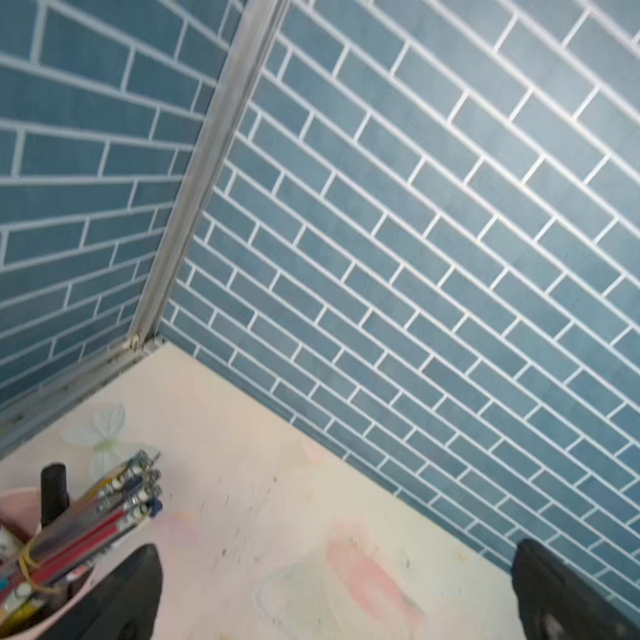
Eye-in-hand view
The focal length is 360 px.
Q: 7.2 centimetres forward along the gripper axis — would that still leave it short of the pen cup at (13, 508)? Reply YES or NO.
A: YES
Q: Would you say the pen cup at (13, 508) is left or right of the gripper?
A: left
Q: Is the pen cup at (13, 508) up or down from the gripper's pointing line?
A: down
